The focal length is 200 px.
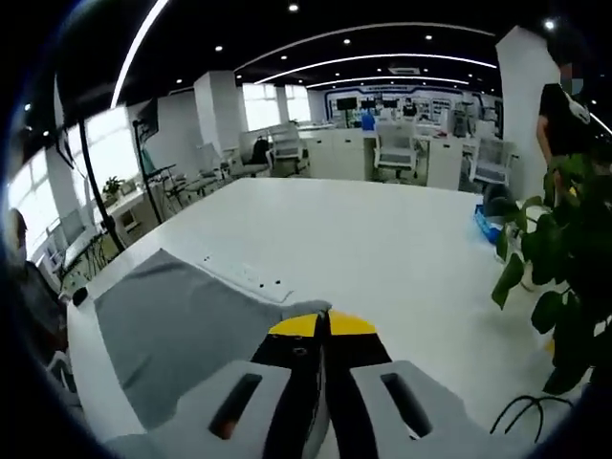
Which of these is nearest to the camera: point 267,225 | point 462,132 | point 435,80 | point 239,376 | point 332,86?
point 239,376

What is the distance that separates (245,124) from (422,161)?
4.614 m

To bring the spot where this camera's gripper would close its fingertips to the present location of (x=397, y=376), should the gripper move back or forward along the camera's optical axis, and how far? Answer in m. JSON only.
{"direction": "back", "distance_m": 0.077}

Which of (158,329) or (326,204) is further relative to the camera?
(326,204)

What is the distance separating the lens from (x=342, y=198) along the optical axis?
68.6cm

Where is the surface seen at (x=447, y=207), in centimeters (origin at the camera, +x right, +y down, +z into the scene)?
(40.9, -4.8, 54.3)

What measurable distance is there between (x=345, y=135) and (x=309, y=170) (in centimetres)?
78.8

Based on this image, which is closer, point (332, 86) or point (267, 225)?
point (267, 225)

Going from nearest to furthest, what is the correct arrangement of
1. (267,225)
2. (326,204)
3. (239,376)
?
1. (239,376)
2. (267,225)
3. (326,204)

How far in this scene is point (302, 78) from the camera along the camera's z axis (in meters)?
5.535

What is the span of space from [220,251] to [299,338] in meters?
0.476

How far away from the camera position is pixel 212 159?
2.949m

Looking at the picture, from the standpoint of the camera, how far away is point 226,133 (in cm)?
368.3

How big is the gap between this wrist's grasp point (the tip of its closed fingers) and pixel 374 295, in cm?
22.5

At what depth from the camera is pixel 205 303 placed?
33.6 cm

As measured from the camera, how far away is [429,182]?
6.947ft

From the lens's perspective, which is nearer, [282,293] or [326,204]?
[282,293]

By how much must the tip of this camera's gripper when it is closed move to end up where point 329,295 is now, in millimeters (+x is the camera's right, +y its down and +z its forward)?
(10, 71, 209)

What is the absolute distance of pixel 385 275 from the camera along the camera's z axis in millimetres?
357

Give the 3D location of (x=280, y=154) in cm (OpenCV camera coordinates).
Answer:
(-50.7, -96.6, 270.1)

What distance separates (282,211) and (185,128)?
192.04 inches

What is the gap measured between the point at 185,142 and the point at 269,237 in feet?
16.005

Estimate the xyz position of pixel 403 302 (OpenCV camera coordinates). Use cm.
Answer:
(14.3, 13.2, 29.8)

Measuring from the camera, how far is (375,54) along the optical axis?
3.387 meters

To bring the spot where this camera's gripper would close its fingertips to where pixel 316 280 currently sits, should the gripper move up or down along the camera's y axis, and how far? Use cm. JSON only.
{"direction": "down", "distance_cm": 5.3}

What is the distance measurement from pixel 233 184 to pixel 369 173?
1.970 metres

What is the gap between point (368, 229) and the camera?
50.1cm
